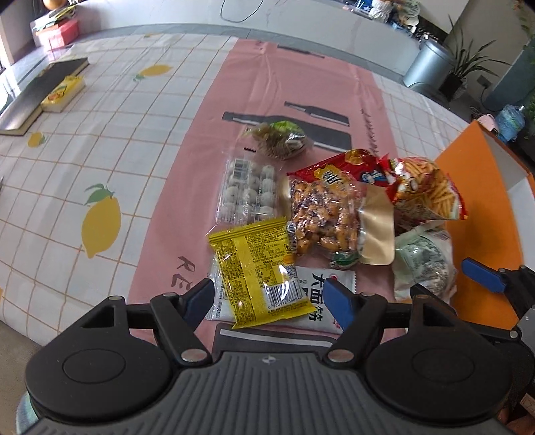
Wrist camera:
width of the yellow packet at (255, 257): 2.3 in
the yellow packet at (255, 257) maximum length: 3.3 in
depth reading for the white packet at (311, 278): 8.7 in
nearer the camera, the pink runner or the yellow packet at (255, 257): the yellow packet
